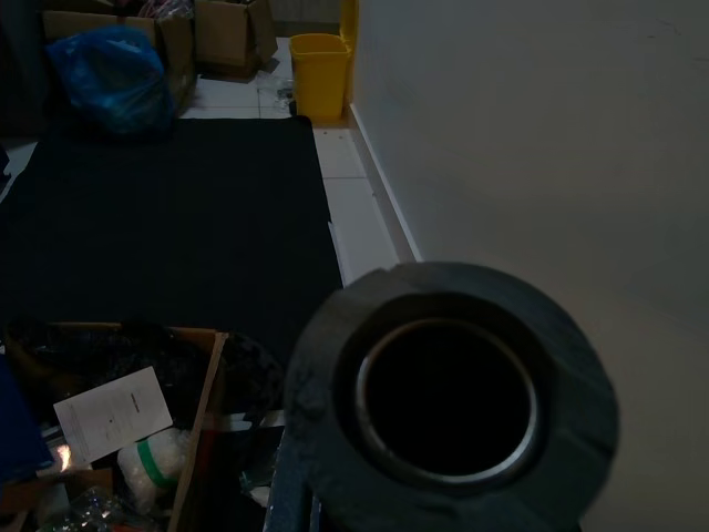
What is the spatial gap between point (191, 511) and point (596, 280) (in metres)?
0.601

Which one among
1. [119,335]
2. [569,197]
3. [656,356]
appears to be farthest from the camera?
[119,335]

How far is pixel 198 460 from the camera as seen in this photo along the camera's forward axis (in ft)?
2.086

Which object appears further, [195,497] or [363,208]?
[363,208]

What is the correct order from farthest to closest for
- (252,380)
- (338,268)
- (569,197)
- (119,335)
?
(338,268) → (252,380) → (119,335) → (569,197)

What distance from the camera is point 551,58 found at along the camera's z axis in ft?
1.902

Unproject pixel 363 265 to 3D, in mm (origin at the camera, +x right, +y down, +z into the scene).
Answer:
(24, 3, 1176)

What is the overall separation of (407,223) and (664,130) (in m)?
0.759

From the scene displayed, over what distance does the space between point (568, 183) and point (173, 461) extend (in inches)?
25.46

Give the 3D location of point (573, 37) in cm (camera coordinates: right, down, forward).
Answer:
(26.1, -27.2, 53.8)

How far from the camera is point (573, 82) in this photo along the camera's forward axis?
54.3 centimetres

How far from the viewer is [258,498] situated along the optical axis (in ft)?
2.362

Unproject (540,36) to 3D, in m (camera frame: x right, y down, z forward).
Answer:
(0.247, -0.304, 0.600)

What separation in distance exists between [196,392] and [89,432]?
14.9 cm

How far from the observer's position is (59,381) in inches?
25.50

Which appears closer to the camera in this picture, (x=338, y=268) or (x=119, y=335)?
(x=119, y=335)

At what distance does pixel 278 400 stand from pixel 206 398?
0.208 m

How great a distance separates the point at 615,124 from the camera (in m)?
0.482

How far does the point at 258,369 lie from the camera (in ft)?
2.899

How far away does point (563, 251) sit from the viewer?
0.577 meters

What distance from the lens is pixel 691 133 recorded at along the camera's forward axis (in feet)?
1.309

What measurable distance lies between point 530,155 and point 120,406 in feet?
2.256

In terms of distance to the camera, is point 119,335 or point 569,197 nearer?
point 569,197
